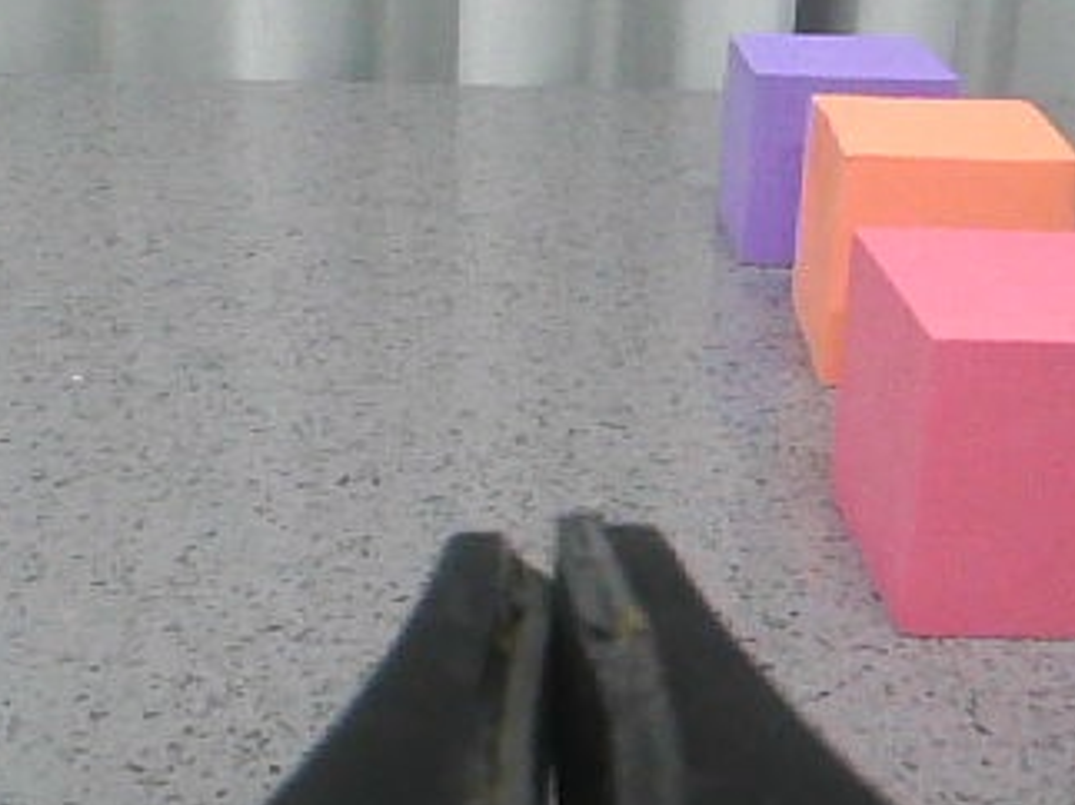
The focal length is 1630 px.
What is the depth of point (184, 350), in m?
0.420
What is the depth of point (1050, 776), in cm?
26.7
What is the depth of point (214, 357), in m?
0.416
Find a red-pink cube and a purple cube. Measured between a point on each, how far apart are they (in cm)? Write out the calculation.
Red-pink cube: pixel (1050, 397), depth ≈ 28.9 cm
Purple cube: pixel (777, 71), depth ≈ 48.2 cm
Offset across the image ≈ 8.3 cm
Depth offset = 48.2 - 28.9 = 19.3 cm
Straight-line distance = √(offset across the image² + depth offset²) = √(8.3² + 19.3²) = 21.0 cm
